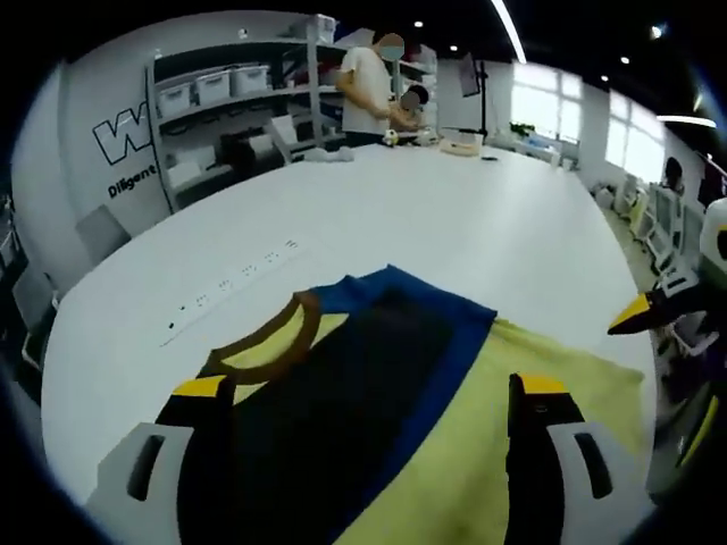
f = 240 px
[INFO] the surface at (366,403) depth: 0.169 meters
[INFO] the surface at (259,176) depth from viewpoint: 0.813 meters
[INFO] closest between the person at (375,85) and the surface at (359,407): the surface at (359,407)
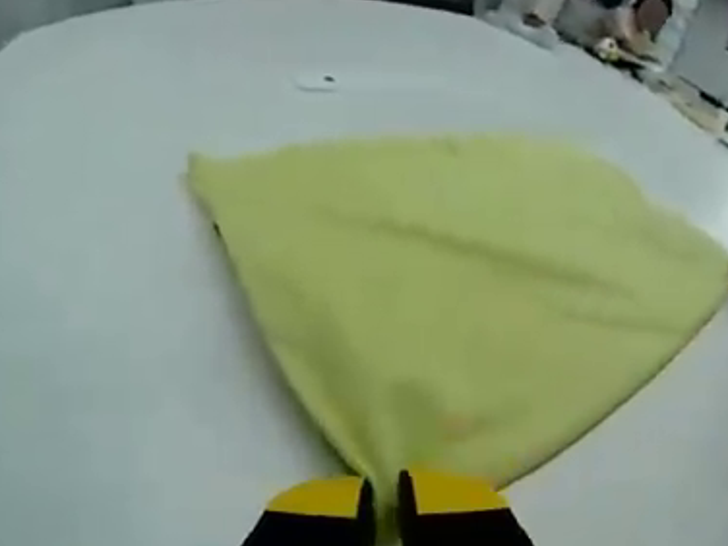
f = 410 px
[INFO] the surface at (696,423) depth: 0.155 meters
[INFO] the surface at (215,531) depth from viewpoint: 0.103 meters
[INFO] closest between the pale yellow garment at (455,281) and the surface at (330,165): the pale yellow garment at (455,281)
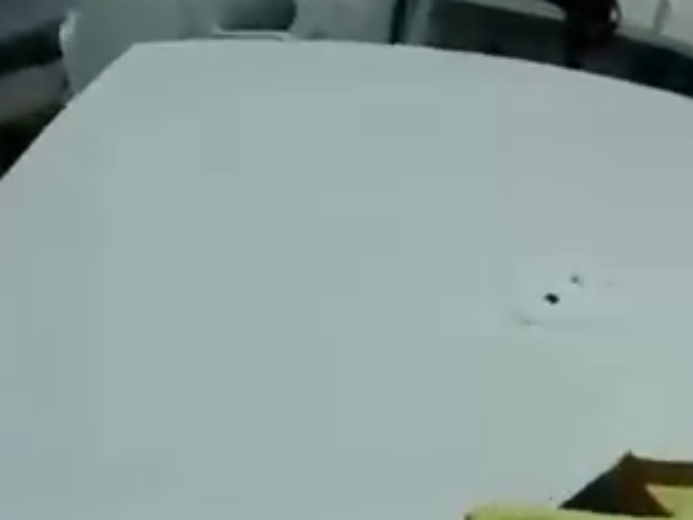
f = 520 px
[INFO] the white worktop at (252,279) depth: 0.339 meters
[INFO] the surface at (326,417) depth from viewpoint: 0.259 meters
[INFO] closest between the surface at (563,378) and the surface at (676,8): the surface at (563,378)
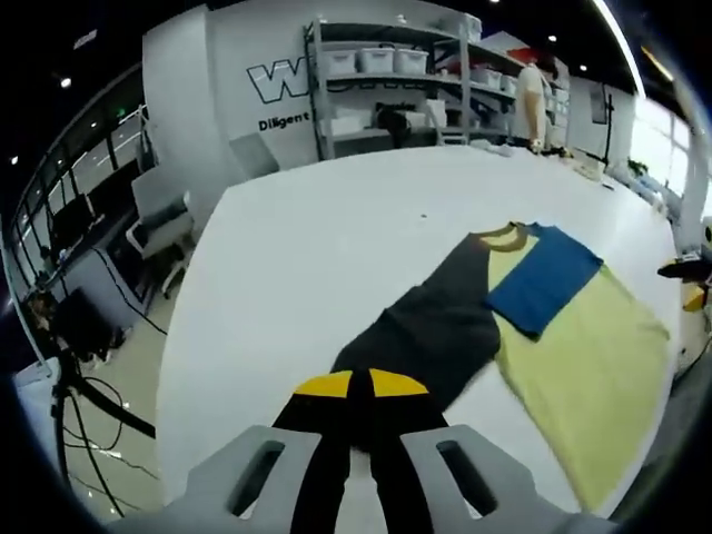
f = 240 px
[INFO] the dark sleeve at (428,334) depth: 0.234 meters
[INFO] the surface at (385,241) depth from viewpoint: 0.385 meters
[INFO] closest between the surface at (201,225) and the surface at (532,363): the surface at (532,363)
